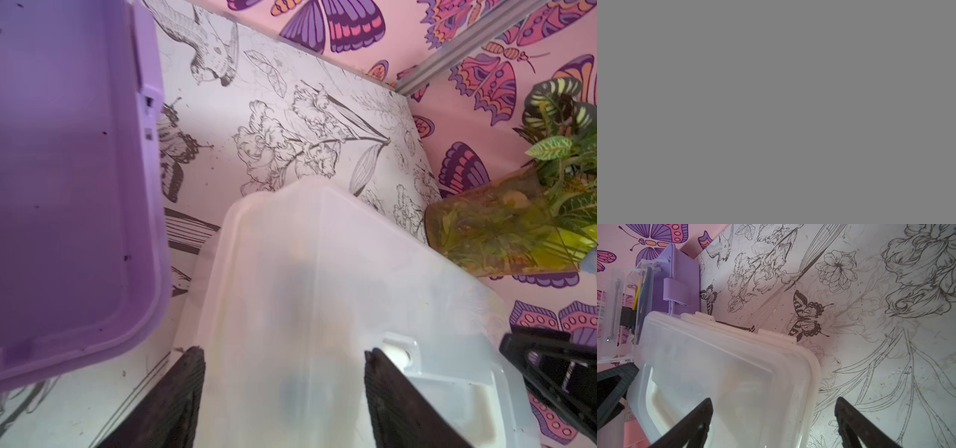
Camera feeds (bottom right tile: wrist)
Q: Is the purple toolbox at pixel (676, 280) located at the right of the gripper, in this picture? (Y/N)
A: N
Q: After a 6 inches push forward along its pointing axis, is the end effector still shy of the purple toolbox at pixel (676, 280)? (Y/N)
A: Y
